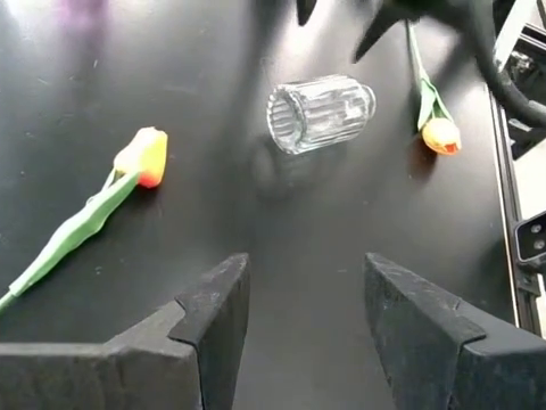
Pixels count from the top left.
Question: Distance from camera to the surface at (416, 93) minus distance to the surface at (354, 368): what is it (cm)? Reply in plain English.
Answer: Behind the surface at (354, 368), at a greater camera distance, sits the surface at (416, 93), by 20.0 cm.

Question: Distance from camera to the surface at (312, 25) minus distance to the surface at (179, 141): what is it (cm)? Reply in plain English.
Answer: Behind the surface at (179, 141), at a greater camera distance, sits the surface at (312, 25), by 15.4 cm.

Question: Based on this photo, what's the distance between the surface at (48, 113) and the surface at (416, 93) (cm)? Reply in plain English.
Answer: The vector from the surface at (48, 113) to the surface at (416, 93) has a length of 39.7 cm.

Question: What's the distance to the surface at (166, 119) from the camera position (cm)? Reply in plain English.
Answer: The camera is separated from the surface at (166, 119) by 32.6 cm.

